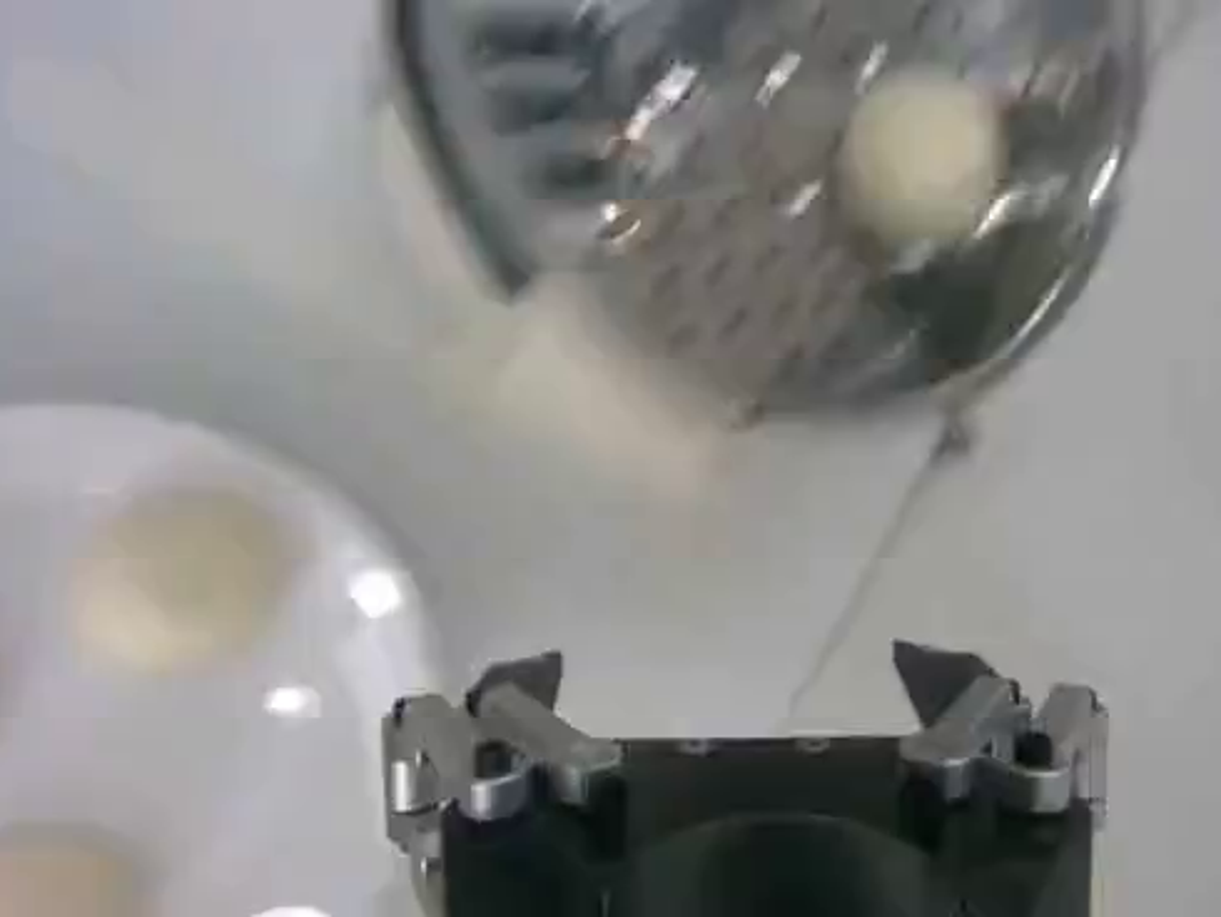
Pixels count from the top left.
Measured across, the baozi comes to 6.5 centimeters.
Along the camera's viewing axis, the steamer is 33.3 centimeters out.
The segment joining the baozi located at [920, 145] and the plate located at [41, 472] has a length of 39.3 centimeters.
